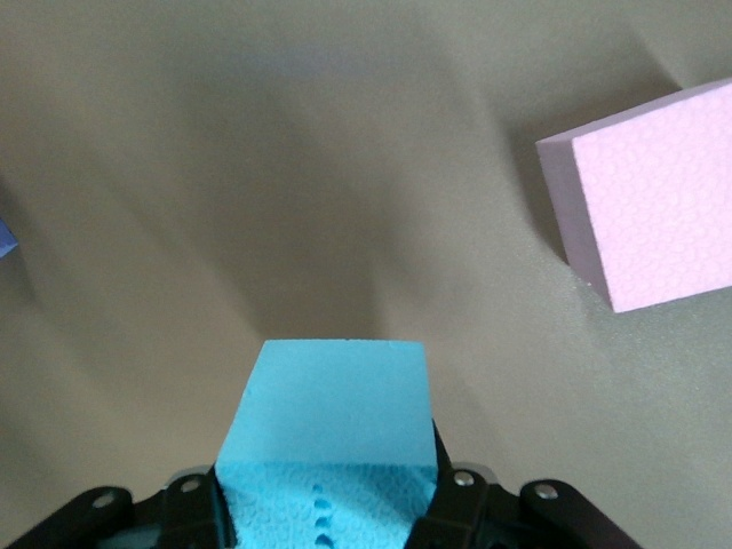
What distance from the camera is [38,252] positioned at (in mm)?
261

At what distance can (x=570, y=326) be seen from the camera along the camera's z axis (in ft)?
0.697

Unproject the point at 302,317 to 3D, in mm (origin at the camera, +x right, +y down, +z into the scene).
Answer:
(-36, 22, 239)

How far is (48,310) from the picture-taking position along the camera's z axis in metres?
0.272

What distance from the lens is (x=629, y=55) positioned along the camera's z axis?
177 millimetres

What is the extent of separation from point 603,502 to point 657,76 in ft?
0.694

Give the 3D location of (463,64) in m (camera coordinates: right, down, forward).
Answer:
(0.041, -0.091, 0.189)

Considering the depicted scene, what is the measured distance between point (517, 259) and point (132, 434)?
263 millimetres

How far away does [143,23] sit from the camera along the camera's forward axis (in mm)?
211

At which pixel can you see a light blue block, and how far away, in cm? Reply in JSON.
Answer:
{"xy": [332, 435], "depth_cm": 11.9}

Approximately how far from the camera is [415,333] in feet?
0.750

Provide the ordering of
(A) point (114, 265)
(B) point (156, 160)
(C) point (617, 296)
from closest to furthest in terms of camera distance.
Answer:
1. (C) point (617, 296)
2. (B) point (156, 160)
3. (A) point (114, 265)

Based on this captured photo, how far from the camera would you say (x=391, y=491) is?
0.368 ft

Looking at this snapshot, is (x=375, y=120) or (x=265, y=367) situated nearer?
(x=265, y=367)

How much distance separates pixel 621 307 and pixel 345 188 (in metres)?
0.128

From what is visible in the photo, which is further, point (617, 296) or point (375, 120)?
point (375, 120)

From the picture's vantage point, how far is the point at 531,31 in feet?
0.593

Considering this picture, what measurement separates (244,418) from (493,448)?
0.162 metres
